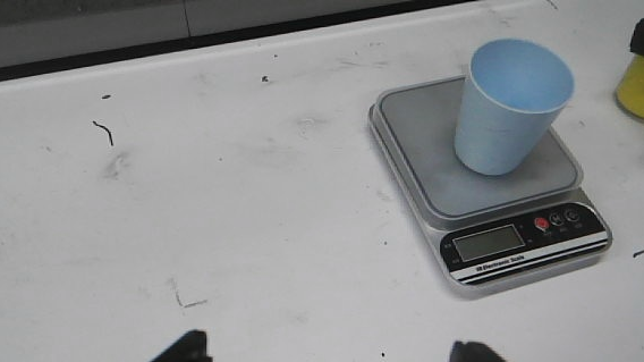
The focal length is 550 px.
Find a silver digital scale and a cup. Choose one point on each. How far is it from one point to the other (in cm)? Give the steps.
Silver digital scale: at (525, 226), depth ≈ 44.6 cm
Cup: at (517, 84), depth ≈ 43.4 cm
Difference in the image plane ≈ 11.0 cm
Depth difference = 44.6 − 43.4 = 1.2 cm
Straight-line distance = √(difference in the image plane² + depth difference²) = √(11.0² + 1.2²) = 11.1 cm
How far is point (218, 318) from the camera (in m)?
0.407
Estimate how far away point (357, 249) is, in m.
0.448
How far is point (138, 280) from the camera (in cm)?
41.8
